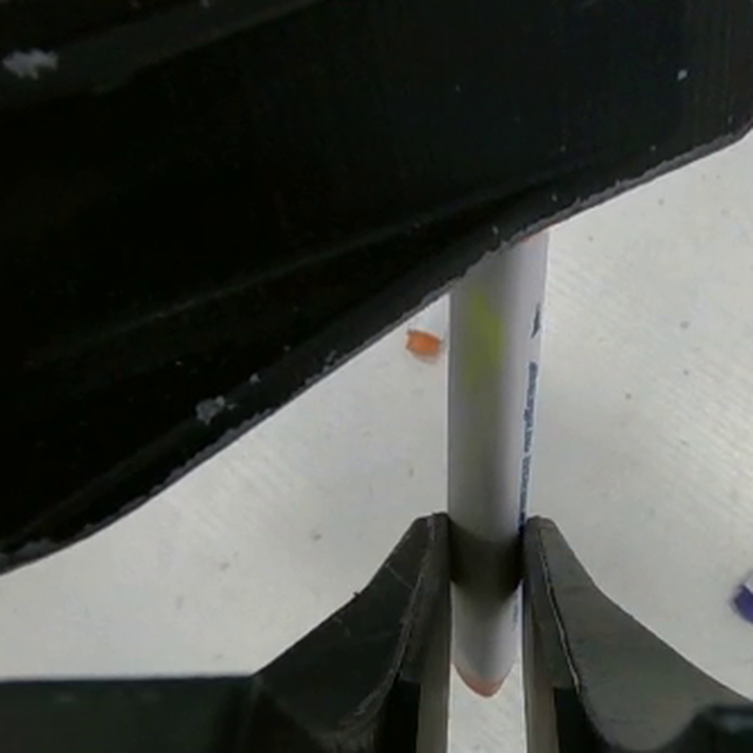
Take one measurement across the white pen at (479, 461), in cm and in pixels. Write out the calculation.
True size: about 1.1 cm
Endpoints: (448, 459), (529, 465)
Apparent size = sqrt((529 - 448)^2 + (465 - 459)^2) = 81 px
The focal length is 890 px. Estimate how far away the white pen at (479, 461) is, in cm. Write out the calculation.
Depth = focal length * true size / apparent size = 890 * 1.1 / 81 = 12.1 cm
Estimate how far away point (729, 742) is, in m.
0.035
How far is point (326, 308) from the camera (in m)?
0.062
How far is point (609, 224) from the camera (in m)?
0.308
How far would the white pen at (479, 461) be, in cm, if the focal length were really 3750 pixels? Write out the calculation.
Depth = focal length * true size / apparent size = 3750 * 1.1 / 81 = 50.9 cm
